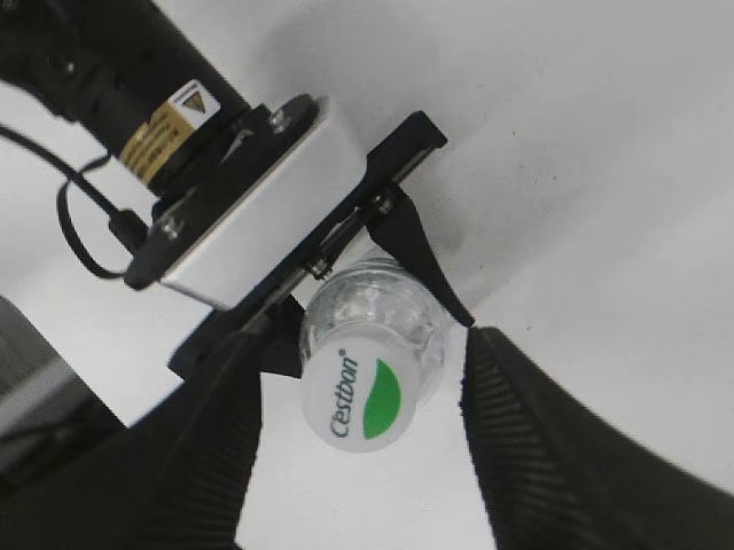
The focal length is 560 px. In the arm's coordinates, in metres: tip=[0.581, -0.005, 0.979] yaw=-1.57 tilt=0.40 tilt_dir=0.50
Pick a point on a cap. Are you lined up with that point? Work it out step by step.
Cap: pixel (358, 398)
Where the gripper would land: (392, 327)
Error right in the image ~ -0.009 m
Error up in the image ~ -0.020 m
Image right, in the arm's axes = (cos(yaw), sin(yaw)) = (cos(-1.57), sin(-1.57)) = (0.001, -1.000)
Image up, in the arm's axes = (-sin(yaw), cos(yaw)) = (1.000, 0.001)
Move = error right * image right + error up * image up = -0.009 * (0.001, -1.000) + (-0.020) * (1.000, 0.001) = (-0.020, 0.009) m
New position = tip + move = (0.581, -0.005) + (-0.020, 0.009) = (0.561, 0.004) m
Distance to move = sqrt((-0.020)**2 + 0.009**2) = 0.022 m
Lined up (within 0.02 m)? 0.022 >= 0.02, so no
